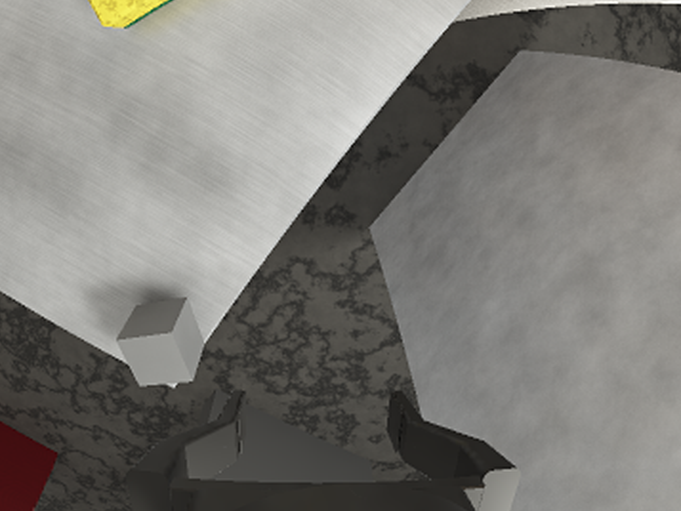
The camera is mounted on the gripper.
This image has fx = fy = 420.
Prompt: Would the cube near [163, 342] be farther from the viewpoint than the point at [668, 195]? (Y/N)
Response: N

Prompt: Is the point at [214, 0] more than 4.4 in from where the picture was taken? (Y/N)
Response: Y

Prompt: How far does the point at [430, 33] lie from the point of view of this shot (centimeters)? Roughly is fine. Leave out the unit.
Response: 21

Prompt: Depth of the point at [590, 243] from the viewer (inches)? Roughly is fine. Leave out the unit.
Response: 19

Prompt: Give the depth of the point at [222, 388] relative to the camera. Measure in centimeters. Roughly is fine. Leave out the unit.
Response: 140

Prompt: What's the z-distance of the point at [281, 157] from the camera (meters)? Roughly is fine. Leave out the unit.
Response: 0.24

